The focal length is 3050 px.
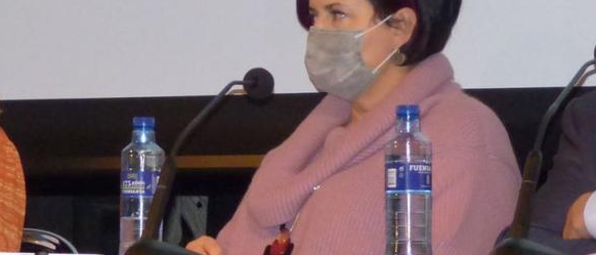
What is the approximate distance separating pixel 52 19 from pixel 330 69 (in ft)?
4.68

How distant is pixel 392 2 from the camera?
17.7ft

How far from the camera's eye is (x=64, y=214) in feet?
22.9

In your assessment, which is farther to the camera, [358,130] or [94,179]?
[94,179]

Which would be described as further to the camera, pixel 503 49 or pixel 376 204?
pixel 503 49

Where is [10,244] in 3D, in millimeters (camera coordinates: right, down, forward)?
(-504, 205, 5351)

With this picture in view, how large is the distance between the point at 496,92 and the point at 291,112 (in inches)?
19.0

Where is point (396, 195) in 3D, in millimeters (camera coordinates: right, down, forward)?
(158, 108, 4904)

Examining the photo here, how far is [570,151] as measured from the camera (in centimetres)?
511

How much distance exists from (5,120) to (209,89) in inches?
20.7

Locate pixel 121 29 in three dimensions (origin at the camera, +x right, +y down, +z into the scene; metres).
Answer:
(-0.38, -0.21, 6.55)

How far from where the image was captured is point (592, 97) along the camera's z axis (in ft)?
17.0

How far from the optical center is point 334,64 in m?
5.36

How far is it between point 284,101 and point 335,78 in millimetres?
891

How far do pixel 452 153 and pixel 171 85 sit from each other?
5.09 ft

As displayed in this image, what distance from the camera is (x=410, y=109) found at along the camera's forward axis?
4.71 metres

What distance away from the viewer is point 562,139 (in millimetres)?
5240

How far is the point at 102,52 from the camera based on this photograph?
6.59 m

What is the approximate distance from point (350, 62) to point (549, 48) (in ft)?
2.15

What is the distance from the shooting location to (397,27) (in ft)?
17.8

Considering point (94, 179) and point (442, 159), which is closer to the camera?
point (442, 159)
